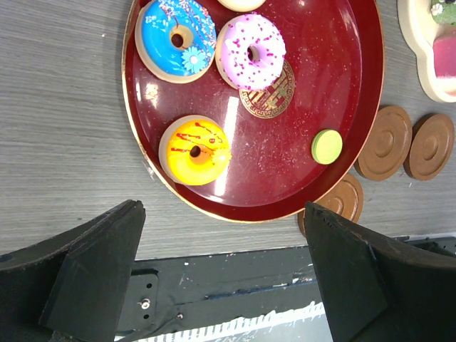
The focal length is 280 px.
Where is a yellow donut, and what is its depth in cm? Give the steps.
Pixel: (192, 167)
Opposite edges: (169, 175), (219, 126)
Apparent size = sqrt((219 - 169)^2 + (175 - 126)^2) = 70 px
Physical size: about 6.5 cm
Depth = focal length * physical size / apparent size = 280 * 6.5 / 70 = 26.0 cm
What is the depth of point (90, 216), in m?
0.268
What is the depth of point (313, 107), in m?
0.334
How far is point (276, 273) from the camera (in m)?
0.389
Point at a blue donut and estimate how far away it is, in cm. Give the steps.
Pixel: (167, 14)
Opposite edges: (142, 38), (215, 38)
Apparent size = 215 - 142 = 73 px
Physical size: about 6.0 cm
Depth = focal length * physical size / apparent size = 280 * 6.0 / 73 = 23.0 cm
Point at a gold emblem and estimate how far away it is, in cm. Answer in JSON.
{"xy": [266, 103], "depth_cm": 30.8}
